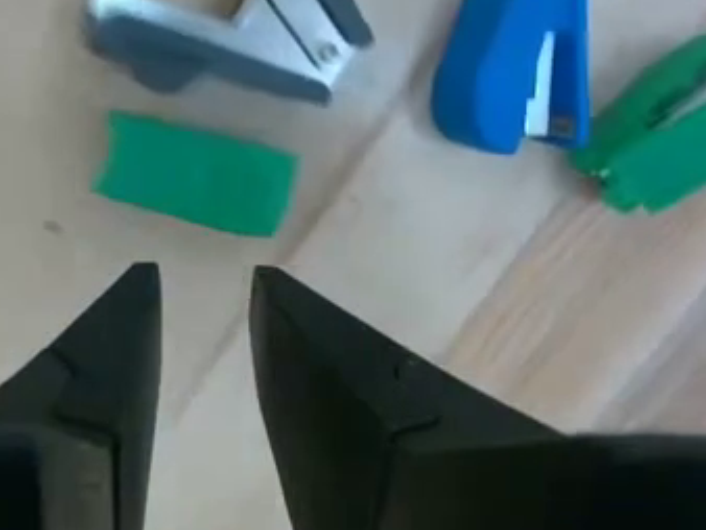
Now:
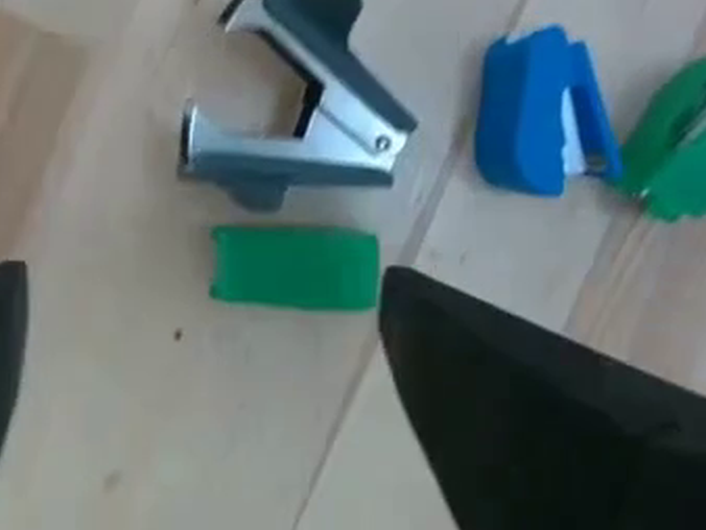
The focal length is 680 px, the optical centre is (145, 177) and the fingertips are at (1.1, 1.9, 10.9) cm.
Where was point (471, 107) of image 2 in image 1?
[439, 35]
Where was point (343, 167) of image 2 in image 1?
[272, 68]
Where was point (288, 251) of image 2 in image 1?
[191, 155]
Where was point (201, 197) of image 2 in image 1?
[103, 70]
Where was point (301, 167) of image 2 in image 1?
[222, 55]
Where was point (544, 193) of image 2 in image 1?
[495, 149]
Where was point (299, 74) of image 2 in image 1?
out of view
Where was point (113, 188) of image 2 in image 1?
[9, 42]
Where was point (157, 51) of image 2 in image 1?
out of view
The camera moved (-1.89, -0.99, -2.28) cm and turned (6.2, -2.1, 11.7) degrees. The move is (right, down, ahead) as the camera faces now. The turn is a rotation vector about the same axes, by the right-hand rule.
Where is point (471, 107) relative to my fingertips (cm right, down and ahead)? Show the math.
In image 1: (439, 35)
Lens distortion: small
Without the rotation = (439, 35) rotated by (-6.2, 2.1, -11.7) degrees = (435, 50)
Shift in y = 50 - 107 = -57 px
Pixels from centre = 50 - 177 = -127 px
Depth = (focal length · move down - pixels from centre · move ahead) / shift = (680 · (-0.99) - (-127) · (-2.28)) / (-57) = (-673.2 - 289.56) / (-57) = -962.76 / (-57) = 16.9 cm
Right of the camera = (x - centre x) · depth / focal length = (471 - 145) · 16.9 / 680 = 8.1 cm
Down from the camera = (y - centre y) · depth / focal length = (107 - 177) · 16.9 / 680 = -1.7 cm
From the fingertips = (right, down, depth) - fingertips = (8.1, -1.7, 16.9) - (1.1, 1.9, 10.9) = (7.0, -3.6, 6.0) cm
Between the fingers? no
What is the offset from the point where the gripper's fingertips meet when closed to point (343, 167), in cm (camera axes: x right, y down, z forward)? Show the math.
In image 1: (272, 68)
Lens distortion: small
Without the rotation = (272, 68) rotated by (-6.2, 2.1, -11.7) degrees = (279, 116)
Shift in x = 279 - 343 = -64 px
Pixels from centre = 279 - 145 = 134 px
Depth = (focal length · move right - pixels from centre · move ahead) / shift = (680 · (-1.89) - 134 · (-2.28)) / (-64) = (-1285.2 - (-305.52)) / (-64) = -979.68 / (-64) = 15.3 cm
Right of the camera = (x - centre x) · depth / focal length = (343 - 145) · 15.3 / 680 = 4.5 cm
Down from the camera = (y - centre y) · depth / focal length = (167 - 177) · 15.3 / 680 = -0.2 cm
From the fingertips = (right, down, depth) - fingertips = (4.5, -0.2, 15.3) - (1.1, 1.9, 10.9) = (3.4, -2.1, 4.4) cm
Between the fingers? no
